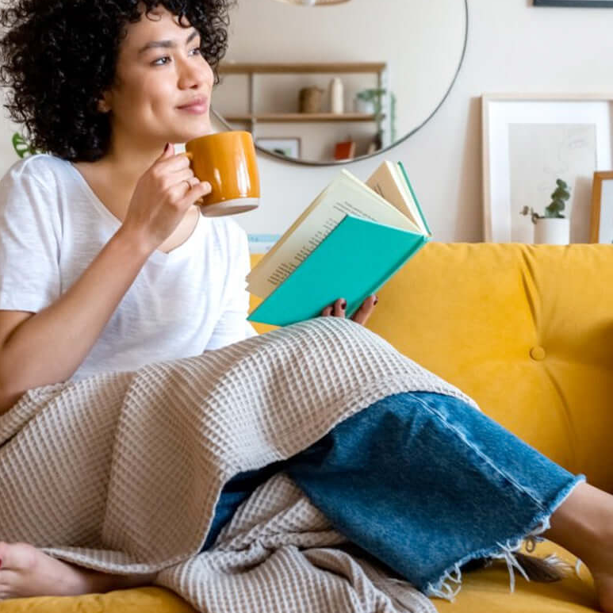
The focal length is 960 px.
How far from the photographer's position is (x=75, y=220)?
137 cm

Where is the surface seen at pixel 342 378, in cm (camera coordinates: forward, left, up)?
(108, -4, -8)

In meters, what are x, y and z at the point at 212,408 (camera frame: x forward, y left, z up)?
(1.06, 0.10, -0.11)

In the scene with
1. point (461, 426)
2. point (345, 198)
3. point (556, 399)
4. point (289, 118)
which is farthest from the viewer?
point (289, 118)

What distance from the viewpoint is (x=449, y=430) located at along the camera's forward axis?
1.02 meters

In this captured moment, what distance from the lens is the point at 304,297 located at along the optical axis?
4.44 ft

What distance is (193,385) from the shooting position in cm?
111

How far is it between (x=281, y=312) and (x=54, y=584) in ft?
1.61

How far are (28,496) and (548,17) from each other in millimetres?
1841

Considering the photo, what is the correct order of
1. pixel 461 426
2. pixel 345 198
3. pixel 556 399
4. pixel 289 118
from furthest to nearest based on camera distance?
pixel 289 118
pixel 556 399
pixel 345 198
pixel 461 426

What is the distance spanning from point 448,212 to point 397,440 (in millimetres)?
1457

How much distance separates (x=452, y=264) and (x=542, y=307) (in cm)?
18

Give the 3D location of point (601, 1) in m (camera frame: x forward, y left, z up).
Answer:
(2.40, -0.74, 0.77)

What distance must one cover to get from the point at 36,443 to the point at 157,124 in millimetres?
543

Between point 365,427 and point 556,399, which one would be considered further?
point 556,399

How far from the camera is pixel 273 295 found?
1.30 metres

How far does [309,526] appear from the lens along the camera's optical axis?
3.58ft

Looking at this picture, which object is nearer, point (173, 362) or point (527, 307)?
point (173, 362)

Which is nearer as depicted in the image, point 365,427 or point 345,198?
point 365,427

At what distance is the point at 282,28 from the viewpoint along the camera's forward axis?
2344 mm

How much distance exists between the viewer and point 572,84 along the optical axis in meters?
2.42

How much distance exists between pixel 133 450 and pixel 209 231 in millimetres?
537

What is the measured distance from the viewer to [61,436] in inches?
45.0
